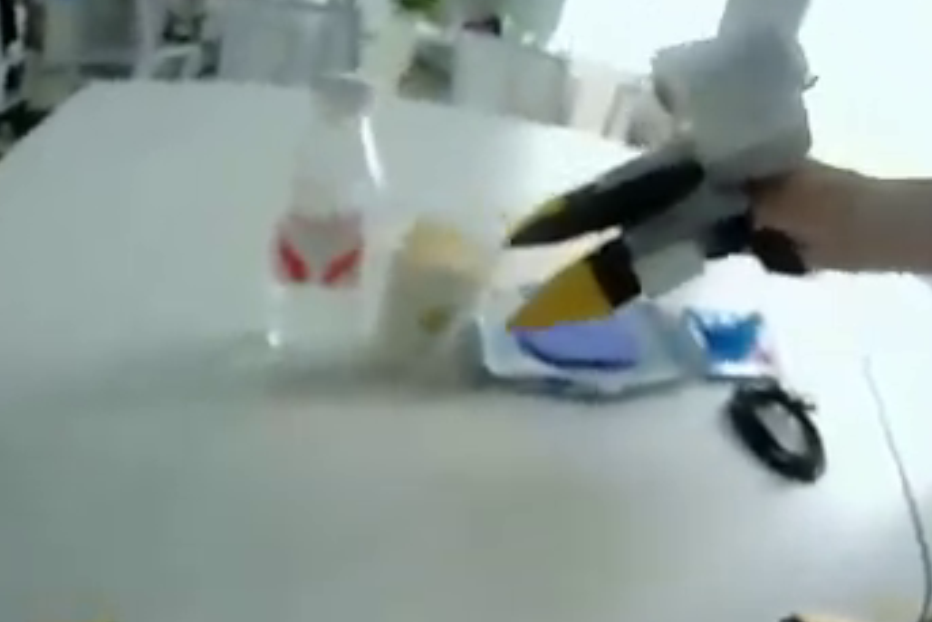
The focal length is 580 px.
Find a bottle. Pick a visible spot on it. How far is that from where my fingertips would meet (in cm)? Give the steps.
Where the fingertips would meet: at (425, 608), depth ≈ 12.4 cm
Bottle: at (316, 316), depth ≈ 32.8 cm
Ahead = object depth - fingertip depth = 32.8 - 12.4 = 20.4 cm
Right of the fingertips ≈ -6.7 cm
Down from the fingertips ≈ -9.1 cm
Distance = √(ahead² + right² + down²) = √(20.4² + (-6.7)² + (-9.1)²) = 23.3 cm
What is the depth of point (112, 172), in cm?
52.7
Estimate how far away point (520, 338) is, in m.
0.42
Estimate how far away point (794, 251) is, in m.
0.25
